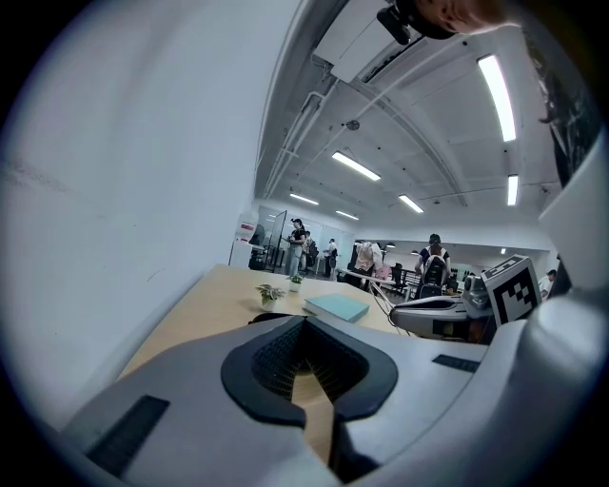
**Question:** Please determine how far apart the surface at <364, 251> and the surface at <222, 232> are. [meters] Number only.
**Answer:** 2.145

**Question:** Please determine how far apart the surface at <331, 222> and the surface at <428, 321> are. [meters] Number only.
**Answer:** 5.336

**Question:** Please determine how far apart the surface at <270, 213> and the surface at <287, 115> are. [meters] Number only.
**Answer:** 3.300

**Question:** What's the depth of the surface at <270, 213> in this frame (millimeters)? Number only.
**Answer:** 5103

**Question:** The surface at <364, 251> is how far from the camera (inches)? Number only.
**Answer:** 92.7

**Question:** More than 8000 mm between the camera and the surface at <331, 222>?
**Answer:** no

